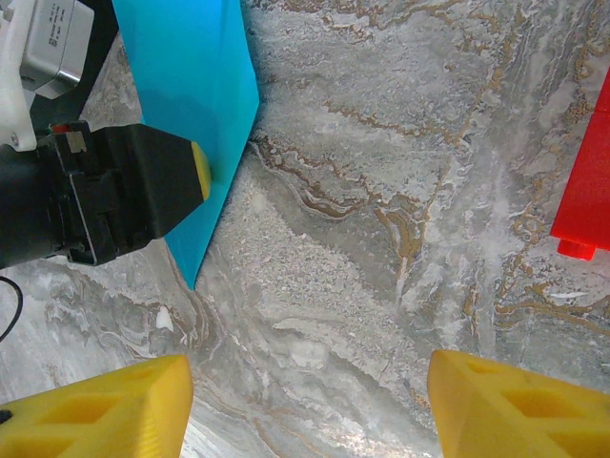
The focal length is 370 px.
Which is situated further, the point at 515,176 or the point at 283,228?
the point at 283,228

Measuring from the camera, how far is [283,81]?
0.716 feet

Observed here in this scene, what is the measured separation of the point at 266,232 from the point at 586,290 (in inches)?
6.13

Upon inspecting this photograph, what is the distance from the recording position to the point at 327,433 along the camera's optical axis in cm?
19.5

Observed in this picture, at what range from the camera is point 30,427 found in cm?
6.0

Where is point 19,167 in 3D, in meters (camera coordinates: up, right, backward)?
(0.027, -0.126, -0.162)

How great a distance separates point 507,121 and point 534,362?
9.5 cm

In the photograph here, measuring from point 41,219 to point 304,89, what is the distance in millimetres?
147

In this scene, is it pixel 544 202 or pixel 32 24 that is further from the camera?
pixel 32 24

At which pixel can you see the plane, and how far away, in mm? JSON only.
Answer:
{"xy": [191, 95], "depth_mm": 245}

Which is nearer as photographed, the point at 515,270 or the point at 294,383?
the point at 515,270

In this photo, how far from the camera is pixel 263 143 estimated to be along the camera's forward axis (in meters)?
0.226

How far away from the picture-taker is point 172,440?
0.271 feet

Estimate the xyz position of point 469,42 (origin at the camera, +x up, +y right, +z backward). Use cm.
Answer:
(8.0, 7.0, -15.8)

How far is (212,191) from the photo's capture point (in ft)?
0.797

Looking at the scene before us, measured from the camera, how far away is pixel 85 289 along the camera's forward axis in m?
0.356

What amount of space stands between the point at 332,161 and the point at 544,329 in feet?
0.397

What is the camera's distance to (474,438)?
0.071 meters
